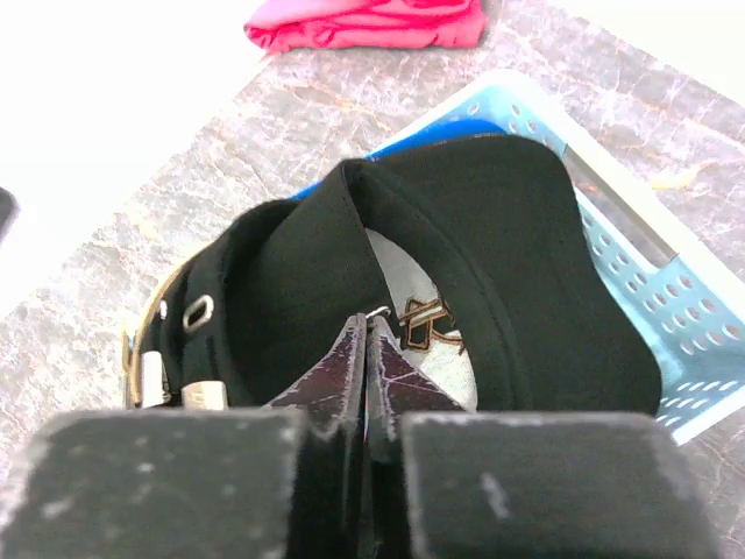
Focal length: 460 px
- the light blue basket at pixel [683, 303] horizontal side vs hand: right
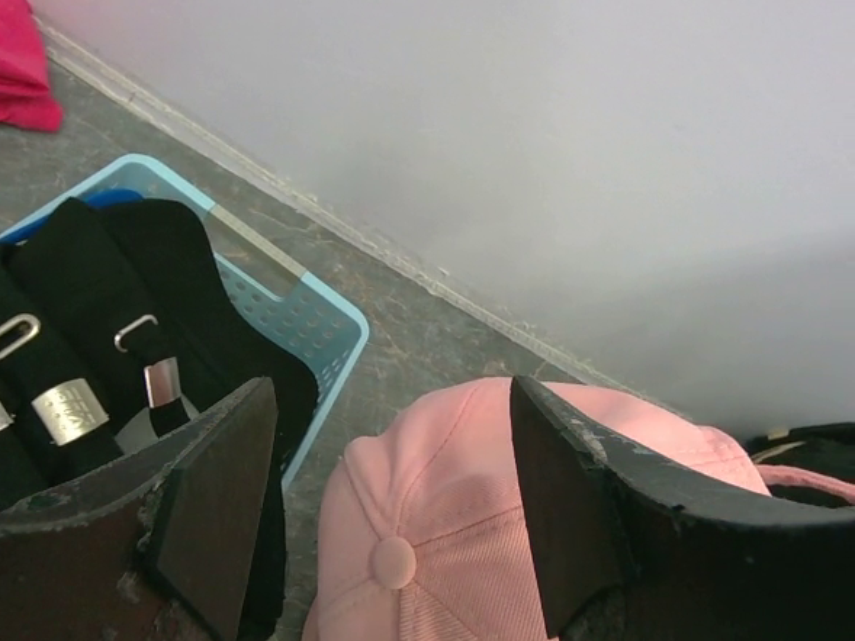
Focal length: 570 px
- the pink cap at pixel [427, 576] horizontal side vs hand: right
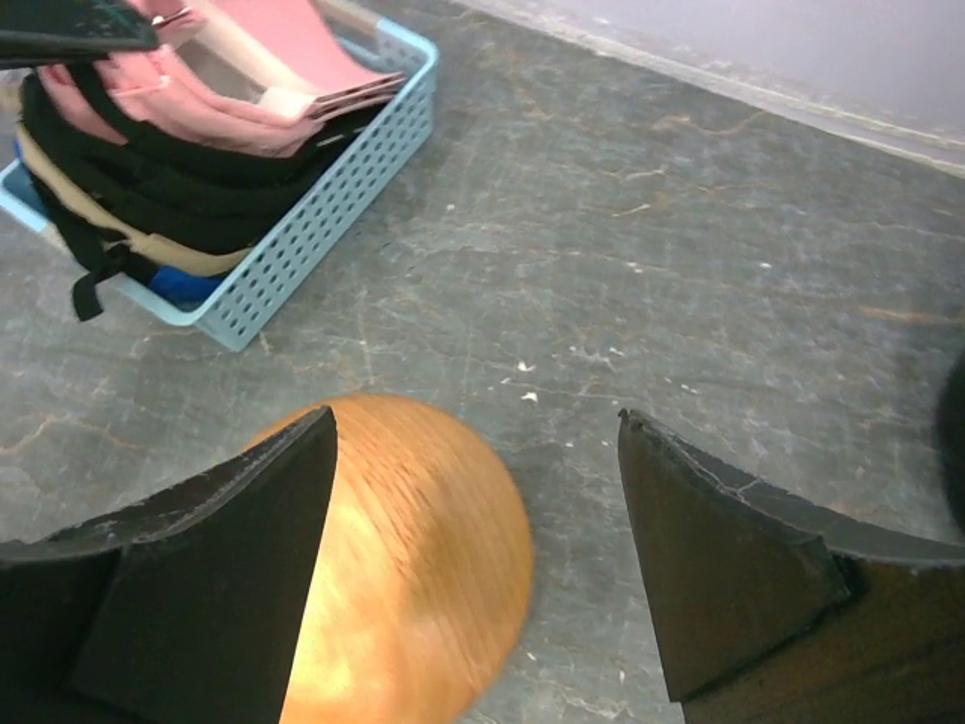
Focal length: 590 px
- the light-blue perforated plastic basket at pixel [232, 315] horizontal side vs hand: left
